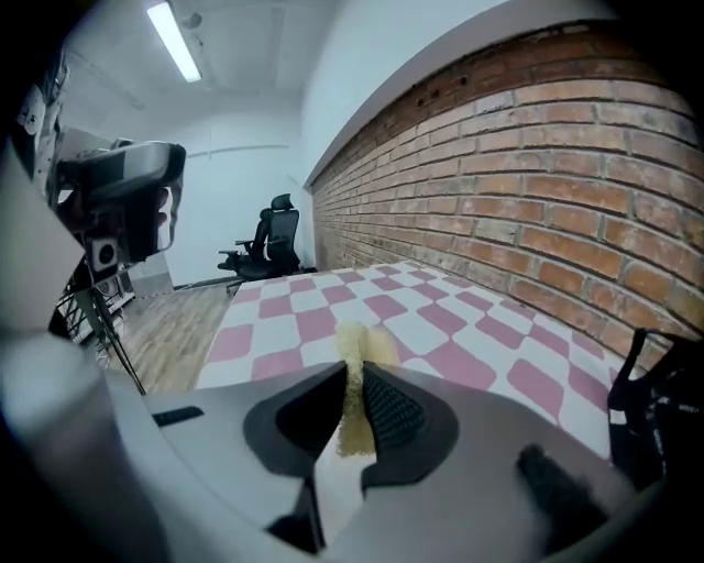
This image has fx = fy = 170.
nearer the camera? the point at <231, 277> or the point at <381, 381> The point at <381, 381> is nearer.
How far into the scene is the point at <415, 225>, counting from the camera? About 24.0 inches from the camera.
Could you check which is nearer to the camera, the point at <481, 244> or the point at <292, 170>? The point at <481, 244> is closer.
